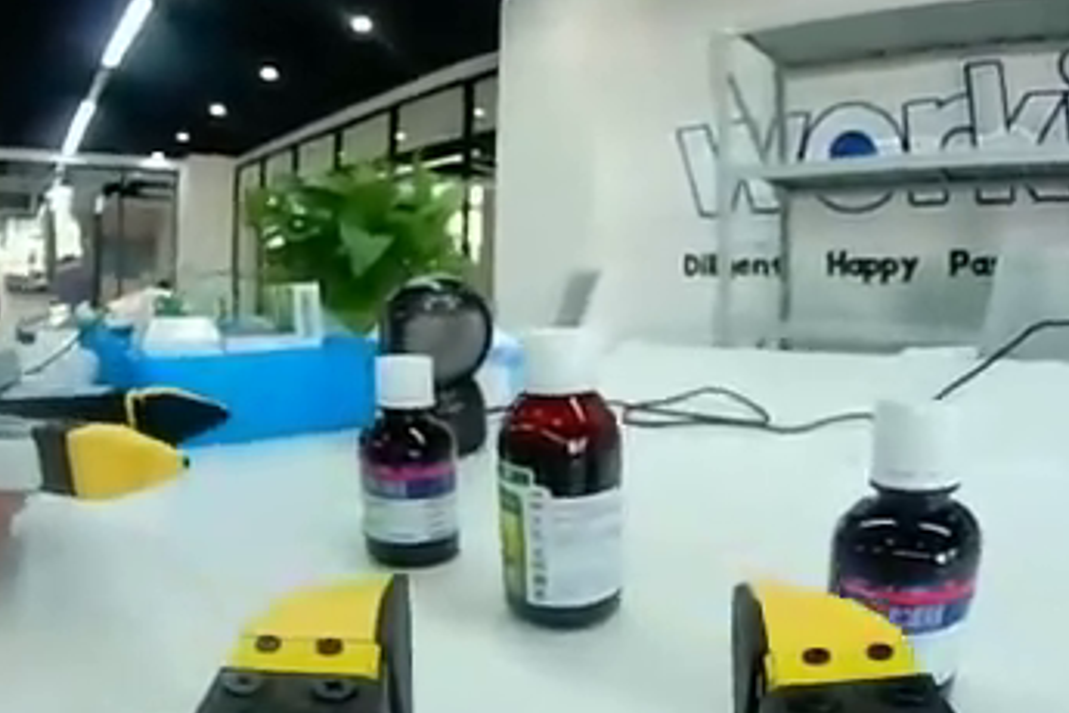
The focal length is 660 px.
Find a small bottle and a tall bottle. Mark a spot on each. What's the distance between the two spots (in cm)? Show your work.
Small bottle: at (909, 553), depth ≈ 15.4 cm
Tall bottle: at (565, 494), depth ≈ 22.6 cm
Difference across the image ≈ 9.7 cm
Depth difference = 22.6 - 15.4 = 7.2 cm
Distance = √(difference across the image² + depth difference²) = √(9.7² + 7.2²) = 12.1 cm
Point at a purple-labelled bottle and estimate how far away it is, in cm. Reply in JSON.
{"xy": [407, 469], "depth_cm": 28.1}
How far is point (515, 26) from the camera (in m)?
3.663
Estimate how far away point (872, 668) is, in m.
0.071
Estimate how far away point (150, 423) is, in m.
0.262
